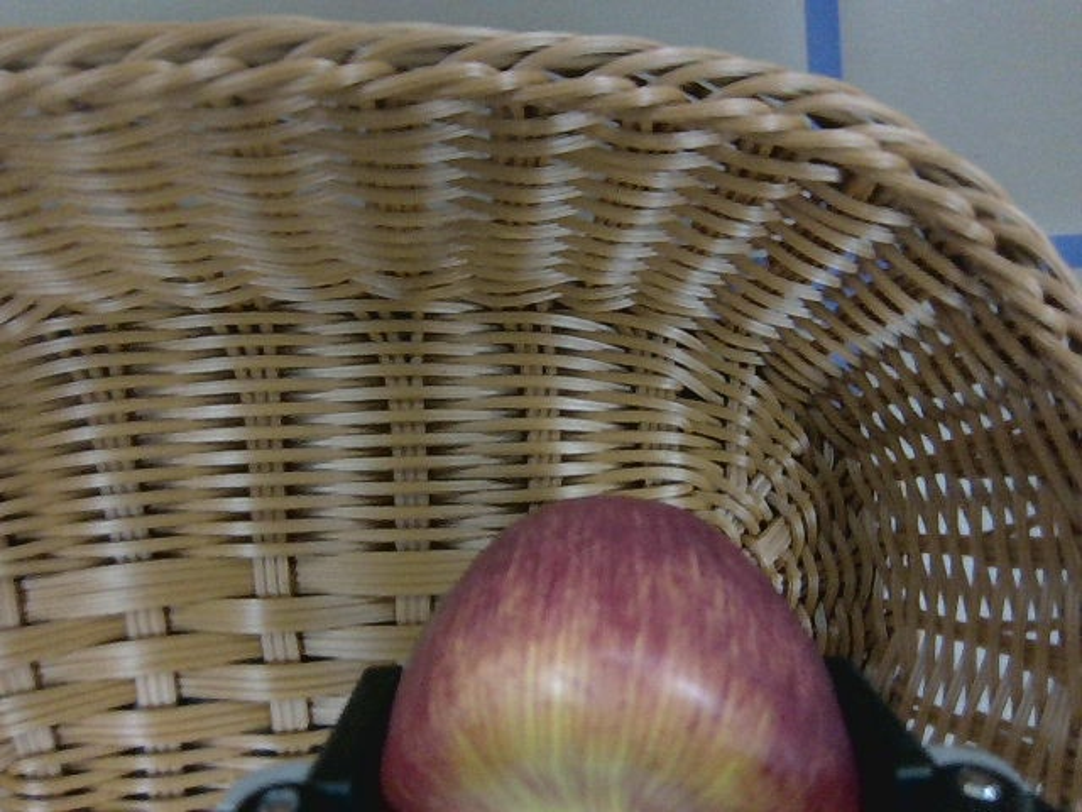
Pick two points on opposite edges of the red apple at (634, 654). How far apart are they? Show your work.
Actual size ≈ 6.6 cm
Opposite edges: (415, 654), (819, 654)
Size in the image = 819 - 415 = 404 px
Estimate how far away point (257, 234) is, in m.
0.171
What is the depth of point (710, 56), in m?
0.147
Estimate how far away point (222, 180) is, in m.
0.157
